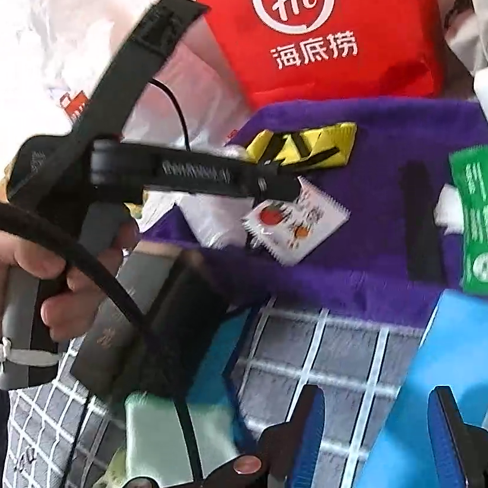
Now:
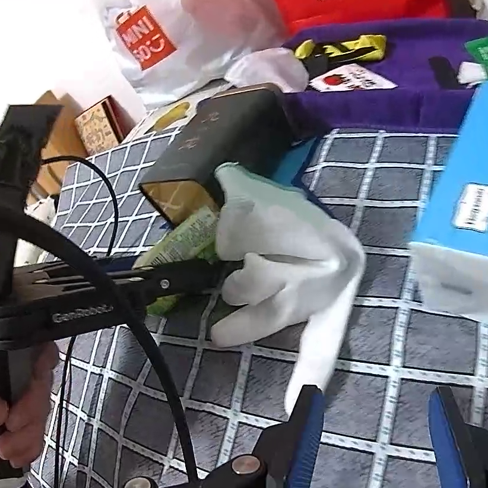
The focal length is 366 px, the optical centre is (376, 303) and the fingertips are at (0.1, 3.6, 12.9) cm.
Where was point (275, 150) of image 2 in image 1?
[207, 320]
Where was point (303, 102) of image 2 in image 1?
[229, 267]
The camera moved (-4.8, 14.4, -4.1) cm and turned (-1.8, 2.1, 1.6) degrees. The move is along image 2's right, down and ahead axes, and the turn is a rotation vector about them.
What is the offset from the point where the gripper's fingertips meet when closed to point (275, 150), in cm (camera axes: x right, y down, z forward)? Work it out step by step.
Match in image 1: (207, 320)
Lens distortion: too large to triangulate
Depth ≈ 27.8 cm
Right of the camera ≈ -8.4 cm
Down from the camera ≈ -12.8 cm
From the fingertips = (right, down, depth) − fingertips = (-8.4, -12.8, 27.8) − (0.1, 3.6, 12.9) = (-8.5, -16.4, 14.9) cm
Would the fingertips close on that exact spot? no
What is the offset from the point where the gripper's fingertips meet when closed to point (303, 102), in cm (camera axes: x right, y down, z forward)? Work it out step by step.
Match in image 1: (229, 267)
Lens distortion: too large to triangulate
Depth ≈ 27.4 cm
Right of the camera ≈ -6.3 cm
Down from the camera ≈ -17.2 cm
From the fingertips = (right, down, depth) − fingertips = (-6.3, -17.2, 27.4) − (0.1, 3.6, 12.9) = (-6.4, -20.8, 14.5) cm
Would the fingertips close on that exact spot? no
